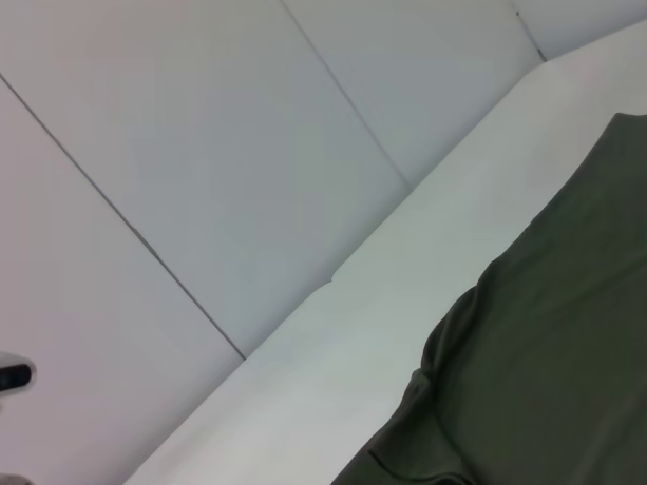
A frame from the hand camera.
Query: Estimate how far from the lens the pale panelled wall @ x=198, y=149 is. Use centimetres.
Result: 86.7cm.
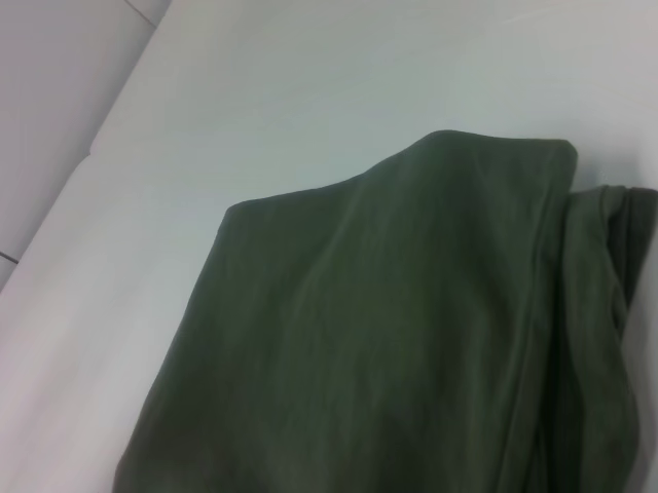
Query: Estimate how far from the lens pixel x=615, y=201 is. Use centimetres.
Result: 24.1cm.
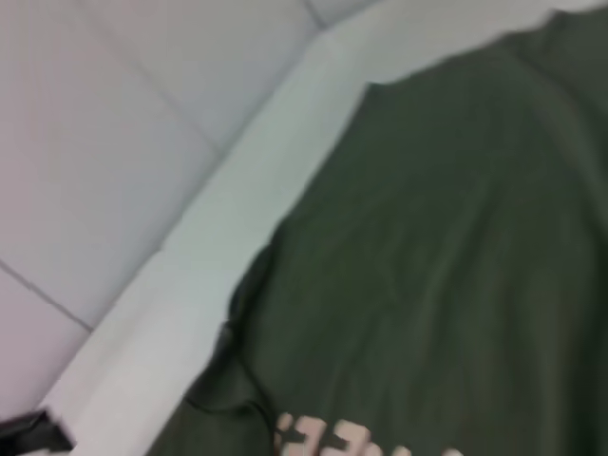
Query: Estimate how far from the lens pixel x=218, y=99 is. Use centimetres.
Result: 107.5cm.
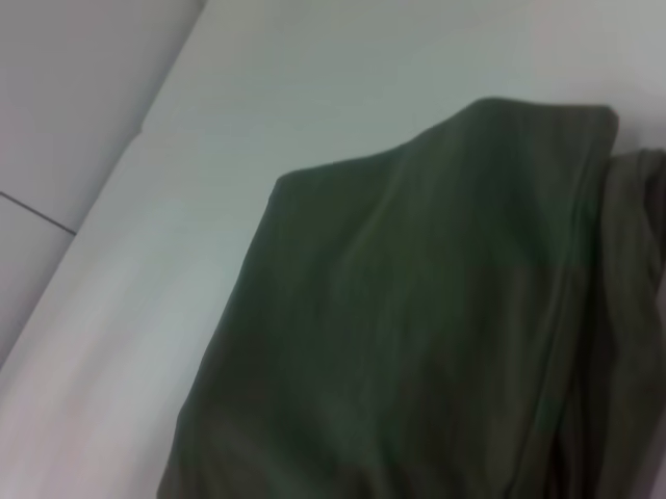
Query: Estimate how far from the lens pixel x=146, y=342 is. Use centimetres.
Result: 52.8cm.
